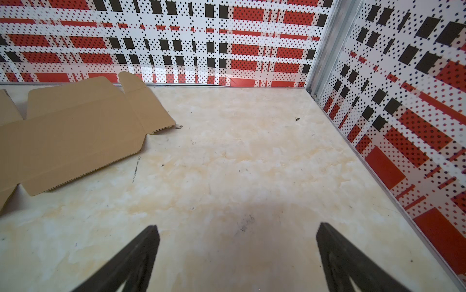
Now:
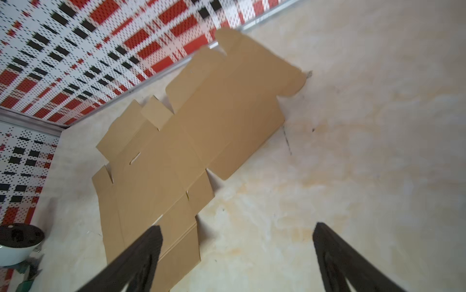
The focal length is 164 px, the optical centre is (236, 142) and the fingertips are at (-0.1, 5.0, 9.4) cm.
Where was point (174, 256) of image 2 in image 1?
out of view
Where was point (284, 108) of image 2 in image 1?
[148, 144]
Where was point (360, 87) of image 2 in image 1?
[207, 144]
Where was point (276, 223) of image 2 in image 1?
[71, 255]
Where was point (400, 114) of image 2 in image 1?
[222, 166]
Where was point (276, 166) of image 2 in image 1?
[111, 191]
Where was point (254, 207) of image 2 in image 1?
[54, 235]
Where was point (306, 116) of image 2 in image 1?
[162, 154]
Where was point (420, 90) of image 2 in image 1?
[237, 155]
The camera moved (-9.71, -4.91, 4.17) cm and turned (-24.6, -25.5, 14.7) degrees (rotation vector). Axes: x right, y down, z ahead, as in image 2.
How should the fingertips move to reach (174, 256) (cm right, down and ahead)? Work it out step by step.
Same point in image 1: out of view, so can't triangulate
Depth by eye ≈ 24.1 cm
Right of the camera ≈ -9.2 cm
Down from the camera ≈ 15.7 cm
From the fingertips = (right, down, depth) - fingertips = (-9.2, 15.7, 24.1) - (-0.1, 5.0, 9.4) = (-9.1, 10.7, 14.7) cm
Would the fingertips close on that exact spot? no
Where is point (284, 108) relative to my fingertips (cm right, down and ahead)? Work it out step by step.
Same point in image 1: (148, 144)
Lens distortion: small
With the camera's turn undone = (148, 144) rotated by (24.6, 25.5, -14.7) degrees = (220, 86)
Parallax in x = 220 - 284 = -64 px
Pixels from centre = 220 - 236 = -16 px
Depth = (focal length · move right - pixels from centre · move ahead) / parallax = (164 · (-9.71) - (-16) · 4.17) / (-64) = (-1592.44 - (-66.72)) / (-64) = -1525.72 / (-64) = 23.8 cm
Right of the camera ≈ 7.0 cm
Down from the camera ≈ -4.7 cm
From the fingertips = (right, down, depth) - fingertips = (7.0, -4.7, 23.8) - (-0.1, 5.0, 9.4) = (7.1, -9.7, 14.4) cm
Would the fingertips close on that exact spot? no
